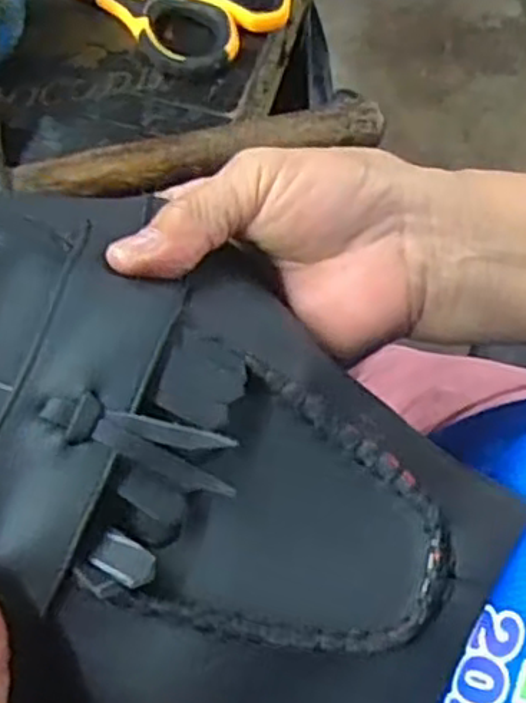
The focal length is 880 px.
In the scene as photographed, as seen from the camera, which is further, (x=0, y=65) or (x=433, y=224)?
(x=0, y=65)

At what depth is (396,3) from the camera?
1.453m

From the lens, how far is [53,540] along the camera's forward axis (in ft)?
0.759

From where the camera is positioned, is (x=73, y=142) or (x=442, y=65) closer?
(x=73, y=142)

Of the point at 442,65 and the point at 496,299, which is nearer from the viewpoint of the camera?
the point at 496,299

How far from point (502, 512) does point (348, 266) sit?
9.0 cm

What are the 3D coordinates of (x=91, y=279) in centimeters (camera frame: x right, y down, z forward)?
(-5.0, -2.1, 25.5)

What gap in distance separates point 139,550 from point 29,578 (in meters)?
0.030

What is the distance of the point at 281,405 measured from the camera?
263 millimetres

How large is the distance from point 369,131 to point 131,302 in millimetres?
182

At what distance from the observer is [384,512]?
0.259 meters

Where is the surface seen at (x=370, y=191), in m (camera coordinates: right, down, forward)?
(0.035, -0.052, 0.284)

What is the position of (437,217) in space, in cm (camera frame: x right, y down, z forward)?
(5.8, -4.4, 29.3)

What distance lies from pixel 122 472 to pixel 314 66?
0.559 metres

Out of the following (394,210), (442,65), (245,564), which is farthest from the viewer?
(442,65)

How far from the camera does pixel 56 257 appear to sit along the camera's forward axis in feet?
0.836

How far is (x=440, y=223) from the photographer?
11.54 inches

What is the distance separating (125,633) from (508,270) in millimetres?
169

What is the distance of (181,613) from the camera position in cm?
23.5

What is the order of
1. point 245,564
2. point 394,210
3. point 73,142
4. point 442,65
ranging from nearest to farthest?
1. point 245,564
2. point 394,210
3. point 73,142
4. point 442,65

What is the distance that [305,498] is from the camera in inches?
10.07

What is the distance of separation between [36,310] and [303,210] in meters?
0.091

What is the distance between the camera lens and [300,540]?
25.2cm
